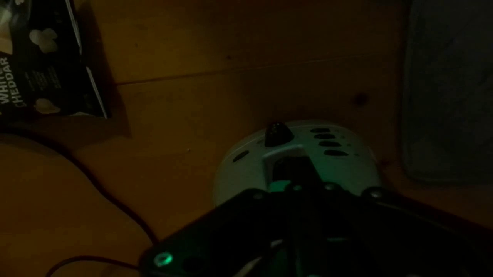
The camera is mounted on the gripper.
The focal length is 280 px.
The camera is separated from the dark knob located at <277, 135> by 0.223 m.
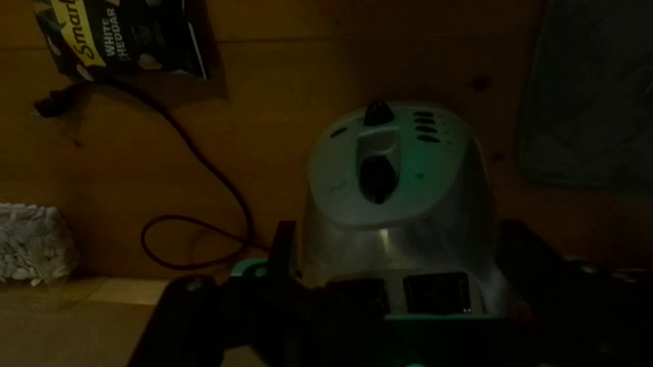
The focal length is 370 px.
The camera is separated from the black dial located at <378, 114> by 0.292 m.
